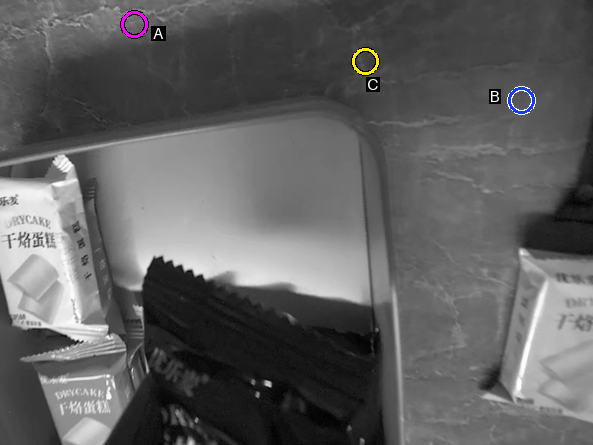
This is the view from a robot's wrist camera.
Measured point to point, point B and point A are one hundred seventy millimetres apart.
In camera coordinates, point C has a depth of one hundred fifty-nine millimetres.
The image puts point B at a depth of one hundred sixty-five millimetres.
